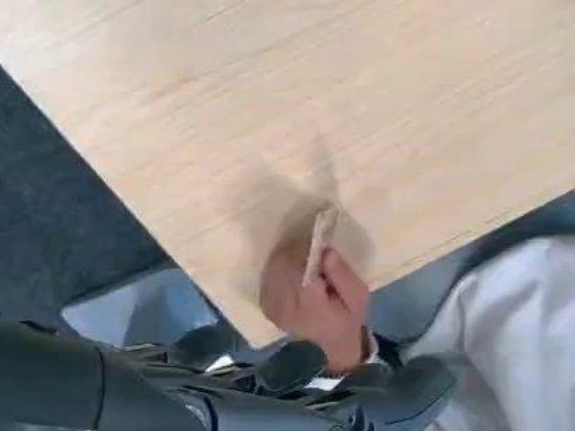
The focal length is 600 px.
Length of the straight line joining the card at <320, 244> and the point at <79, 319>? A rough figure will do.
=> about 122 centimeters
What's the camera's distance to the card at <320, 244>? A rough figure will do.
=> about 52 centimeters
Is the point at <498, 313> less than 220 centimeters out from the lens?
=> yes
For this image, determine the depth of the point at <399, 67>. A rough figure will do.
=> about 46 centimeters
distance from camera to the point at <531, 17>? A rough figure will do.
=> about 47 centimeters
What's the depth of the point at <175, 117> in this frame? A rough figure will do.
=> about 43 centimeters
